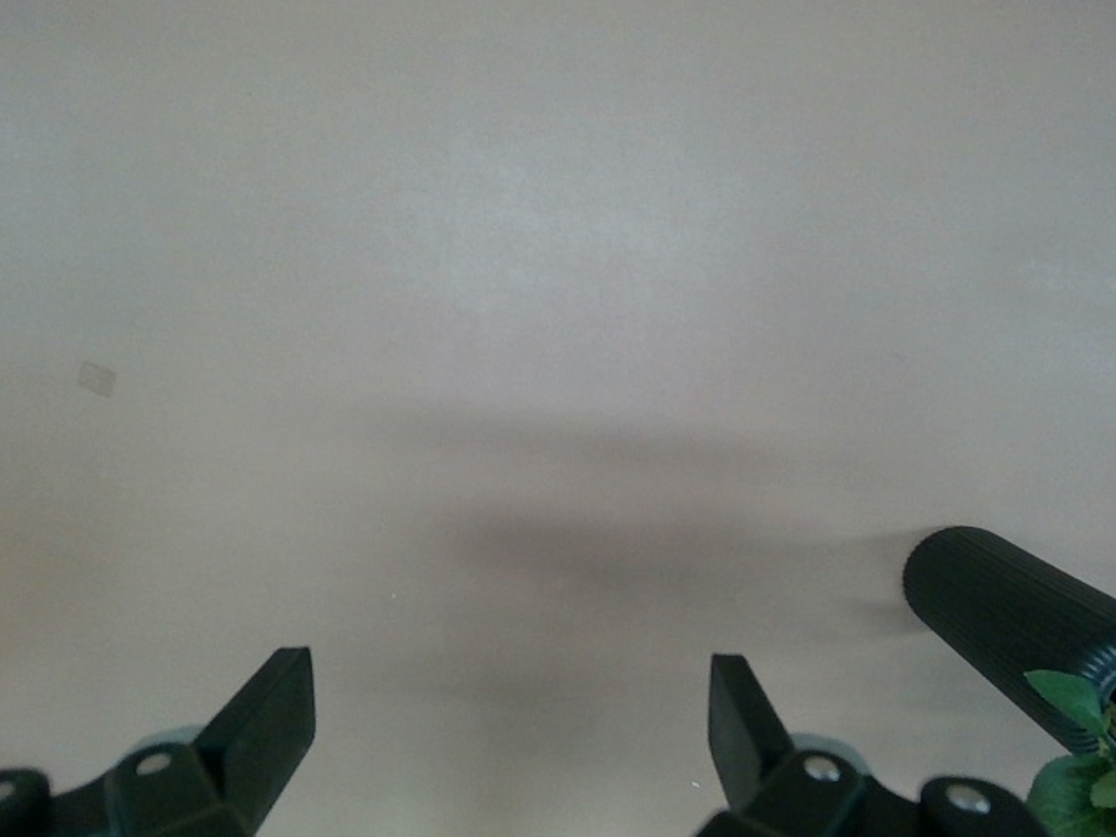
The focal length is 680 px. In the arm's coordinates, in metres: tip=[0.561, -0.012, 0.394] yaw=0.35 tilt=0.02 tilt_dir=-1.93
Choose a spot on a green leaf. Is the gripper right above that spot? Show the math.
Green leaf: pixel (1071, 693)
Spot straight below the gripper: (550, 431)
Offset right in the picture: about 0.287 m
Offset up in the picture: about -0.120 m
Picture right, in the arm's axes = (cos(yaw), sin(yaw)) = (cos(0.35), sin(0.35)) = (0.939, 0.343)
Picture up, in the arm's axes = (-sin(yaw), cos(yaw)) = (-0.343, 0.939)
Move = offset right * picture right + offset up * picture up = 0.287 * (0.939, 0.343) + (-0.120) * (-0.343, 0.939) = (0.311, -0.014) m
New position = tip + move = (0.561, -0.012) + (0.311, -0.014) = (0.872, -0.026) m
Distance to move = sqrt(0.311^2 + (-0.014)^2) = 0.311 m
Lined up (within 0.02 m)? 0.311 >= 0.02, so no
